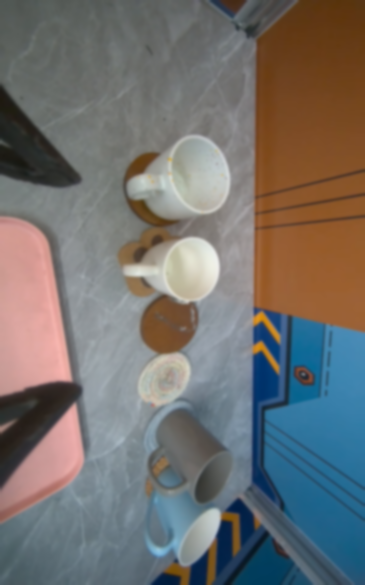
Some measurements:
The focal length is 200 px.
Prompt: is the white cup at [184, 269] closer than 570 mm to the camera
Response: Yes

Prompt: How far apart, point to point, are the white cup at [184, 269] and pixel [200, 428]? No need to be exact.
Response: ~286 mm

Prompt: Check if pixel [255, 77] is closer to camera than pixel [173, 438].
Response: No

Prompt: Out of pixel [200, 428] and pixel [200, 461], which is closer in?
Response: Pixel [200, 461]

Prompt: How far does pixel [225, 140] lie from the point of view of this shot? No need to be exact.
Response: ~403 mm

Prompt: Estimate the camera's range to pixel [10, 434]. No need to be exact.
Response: ~63 mm

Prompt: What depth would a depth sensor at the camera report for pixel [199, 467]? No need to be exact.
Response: ~304 mm

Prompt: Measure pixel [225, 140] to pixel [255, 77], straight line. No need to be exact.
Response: ~162 mm

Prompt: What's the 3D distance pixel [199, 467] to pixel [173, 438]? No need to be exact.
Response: ~63 mm

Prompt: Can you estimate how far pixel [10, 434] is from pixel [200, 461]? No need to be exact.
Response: ~337 mm

